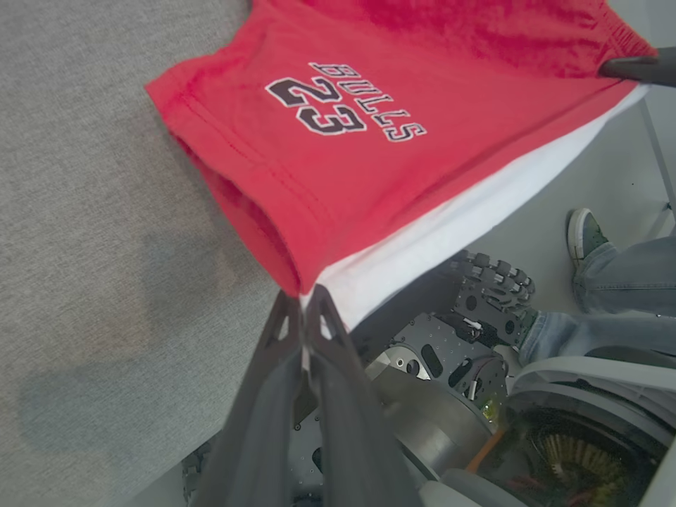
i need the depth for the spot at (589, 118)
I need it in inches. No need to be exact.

Its depth is about 8 inches.

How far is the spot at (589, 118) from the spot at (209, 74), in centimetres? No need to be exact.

approx 21 centimetres

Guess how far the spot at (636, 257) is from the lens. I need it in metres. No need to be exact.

The camera is 0.78 metres from the spot at (636, 257).

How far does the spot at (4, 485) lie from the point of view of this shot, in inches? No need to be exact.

Its depth is about 5 inches.

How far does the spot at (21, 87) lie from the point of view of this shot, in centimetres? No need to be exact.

I'd say 14 centimetres.

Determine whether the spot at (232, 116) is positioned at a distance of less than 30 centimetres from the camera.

yes

